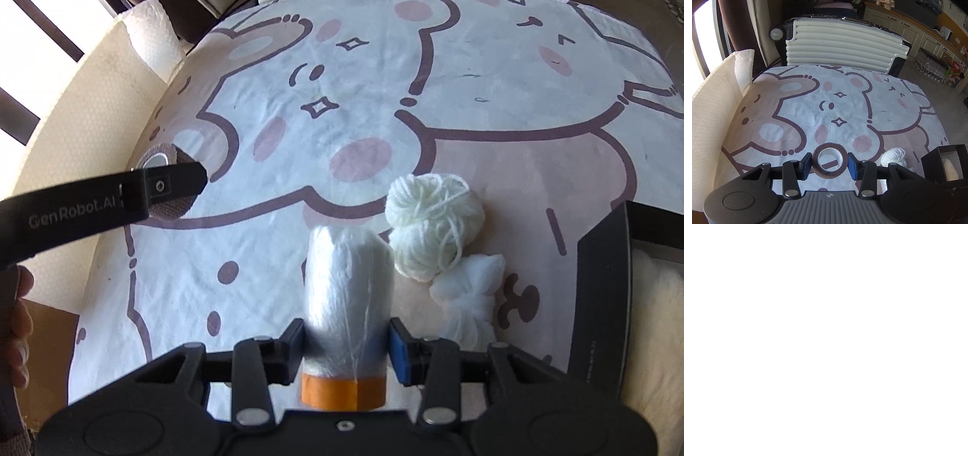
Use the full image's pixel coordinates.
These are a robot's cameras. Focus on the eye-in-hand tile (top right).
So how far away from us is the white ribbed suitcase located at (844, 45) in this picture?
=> In this image, the depth of the white ribbed suitcase located at (844, 45) is roughly 0.392 metres.
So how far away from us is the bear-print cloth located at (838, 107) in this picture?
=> In this image, the depth of the bear-print cloth located at (838, 107) is roughly 0.347 metres.
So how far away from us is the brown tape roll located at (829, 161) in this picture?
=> In this image, the depth of the brown tape roll located at (829, 161) is roughly 0.258 metres.
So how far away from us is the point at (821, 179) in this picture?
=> In this image, the depth of the point at (821, 179) is roughly 0.235 metres.
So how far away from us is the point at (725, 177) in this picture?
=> In this image, the depth of the point at (725, 177) is roughly 0.206 metres.
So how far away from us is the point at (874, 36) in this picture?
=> In this image, the depth of the point at (874, 36) is roughly 0.355 metres.
